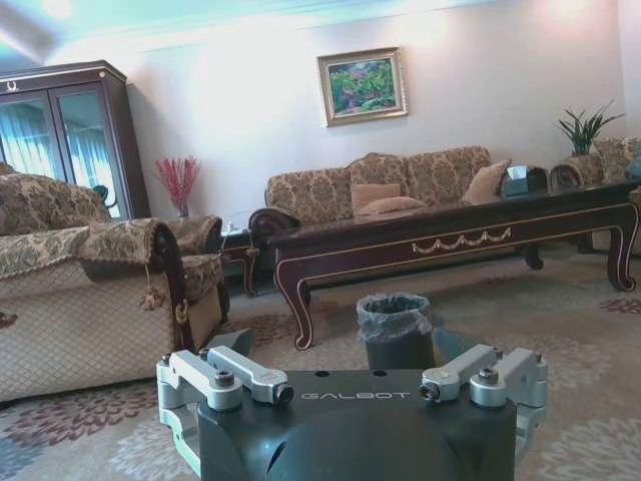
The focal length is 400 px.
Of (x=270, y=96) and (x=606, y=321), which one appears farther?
(x=270, y=96)

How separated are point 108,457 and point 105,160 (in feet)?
9.603

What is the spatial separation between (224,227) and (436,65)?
2.584 m

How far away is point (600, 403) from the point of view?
39.96 inches

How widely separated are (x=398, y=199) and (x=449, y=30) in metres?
1.993

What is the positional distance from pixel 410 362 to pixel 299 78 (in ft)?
10.717

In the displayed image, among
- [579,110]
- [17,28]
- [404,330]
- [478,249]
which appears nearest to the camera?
[404,330]

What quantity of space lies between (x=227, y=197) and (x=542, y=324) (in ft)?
9.744

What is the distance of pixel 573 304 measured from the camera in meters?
1.794

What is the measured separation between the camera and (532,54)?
3864 millimetres

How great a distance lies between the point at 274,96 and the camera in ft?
12.376

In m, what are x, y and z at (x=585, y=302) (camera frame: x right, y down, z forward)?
(1.199, 0.253, 1.785)

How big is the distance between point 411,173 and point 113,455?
10.238 ft

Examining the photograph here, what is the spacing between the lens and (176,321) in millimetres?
1599

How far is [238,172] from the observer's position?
3.813 meters

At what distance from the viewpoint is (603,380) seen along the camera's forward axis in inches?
44.11

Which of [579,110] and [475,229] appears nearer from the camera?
[475,229]

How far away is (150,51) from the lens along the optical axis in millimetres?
3680

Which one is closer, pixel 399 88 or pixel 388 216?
pixel 388 216

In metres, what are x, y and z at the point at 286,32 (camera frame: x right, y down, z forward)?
(-0.335, -2.035, 3.730)

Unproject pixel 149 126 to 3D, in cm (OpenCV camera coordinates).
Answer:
(-163.8, -113.8, 372.9)

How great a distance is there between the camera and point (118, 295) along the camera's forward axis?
1.519m

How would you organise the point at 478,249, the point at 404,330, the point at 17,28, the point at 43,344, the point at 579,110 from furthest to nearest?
the point at 579,110, the point at 17,28, the point at 478,249, the point at 43,344, the point at 404,330
